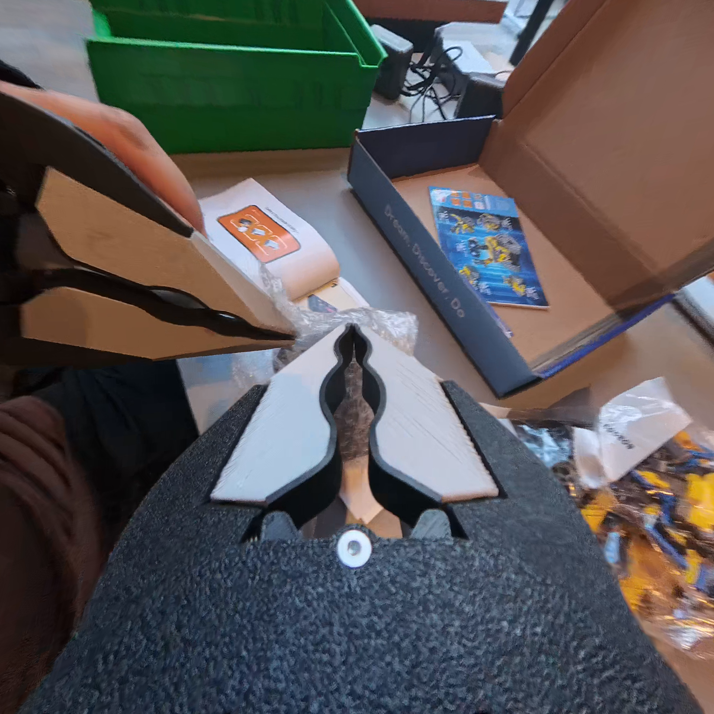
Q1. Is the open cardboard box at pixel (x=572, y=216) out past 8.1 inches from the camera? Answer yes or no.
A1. Yes

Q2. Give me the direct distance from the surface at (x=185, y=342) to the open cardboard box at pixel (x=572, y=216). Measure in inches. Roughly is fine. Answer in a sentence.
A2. A straight line from the surface at (x=185, y=342) to the open cardboard box at pixel (x=572, y=216) would be 18 inches long.

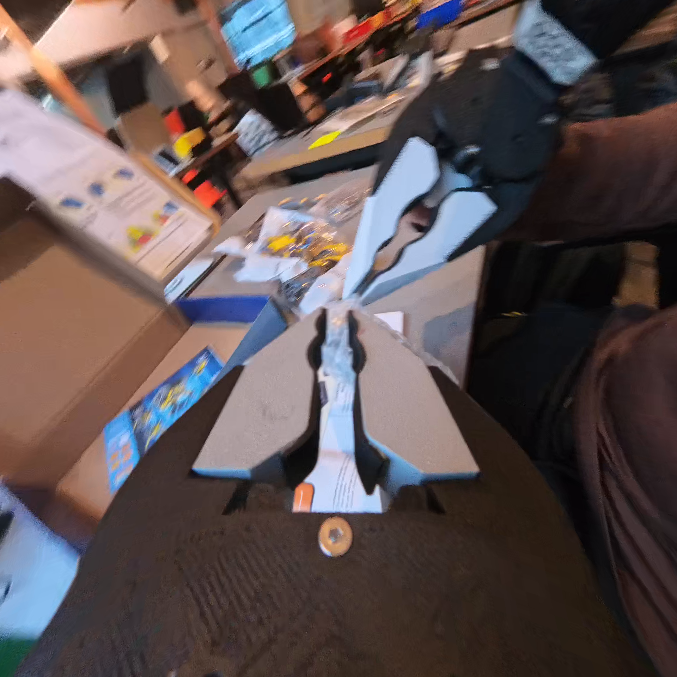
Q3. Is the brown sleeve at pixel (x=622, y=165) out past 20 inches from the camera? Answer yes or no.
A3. No

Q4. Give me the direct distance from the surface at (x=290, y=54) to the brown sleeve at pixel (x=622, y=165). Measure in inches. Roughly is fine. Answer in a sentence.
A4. A straight line from the surface at (x=290, y=54) to the brown sleeve at pixel (x=622, y=165) would be 186 inches long.

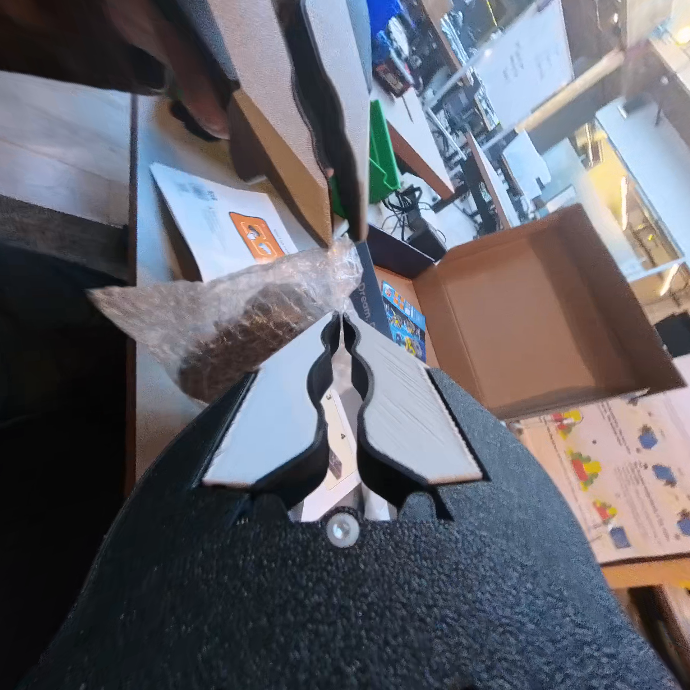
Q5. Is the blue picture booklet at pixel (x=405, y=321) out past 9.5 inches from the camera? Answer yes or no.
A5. Yes

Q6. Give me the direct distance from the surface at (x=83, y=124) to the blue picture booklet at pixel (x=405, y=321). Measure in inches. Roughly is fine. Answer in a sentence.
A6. A straight line from the surface at (x=83, y=124) to the blue picture booklet at pixel (x=405, y=321) would be 48 inches long.

